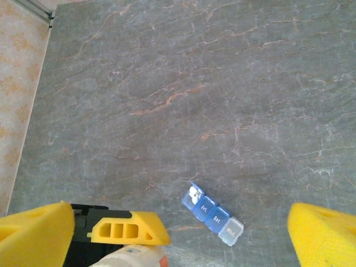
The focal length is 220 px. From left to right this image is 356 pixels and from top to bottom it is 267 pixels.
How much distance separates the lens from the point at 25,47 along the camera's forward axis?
0.68 metres

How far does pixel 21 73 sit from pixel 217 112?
647mm

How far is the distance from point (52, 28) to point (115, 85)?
33.7 cm

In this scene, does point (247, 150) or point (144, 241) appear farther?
point (247, 150)

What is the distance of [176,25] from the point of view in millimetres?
490

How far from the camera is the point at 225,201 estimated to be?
393mm

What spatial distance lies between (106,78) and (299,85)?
434mm

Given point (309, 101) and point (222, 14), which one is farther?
point (222, 14)

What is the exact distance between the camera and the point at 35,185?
0.59 metres

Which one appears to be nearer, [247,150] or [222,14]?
[247,150]

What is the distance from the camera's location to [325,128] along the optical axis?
13.76 inches

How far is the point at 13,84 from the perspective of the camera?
0.66 m

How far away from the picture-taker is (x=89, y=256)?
19.7cm

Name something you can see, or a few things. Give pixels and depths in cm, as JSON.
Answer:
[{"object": "box", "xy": [213, 214], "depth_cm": 37.5}]

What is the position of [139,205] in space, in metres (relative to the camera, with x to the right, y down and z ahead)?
(-0.085, 0.156, 0.458)

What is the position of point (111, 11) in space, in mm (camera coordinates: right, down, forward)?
(-186, -321, 577)

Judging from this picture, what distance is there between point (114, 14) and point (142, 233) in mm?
576

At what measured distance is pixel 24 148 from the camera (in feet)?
2.08
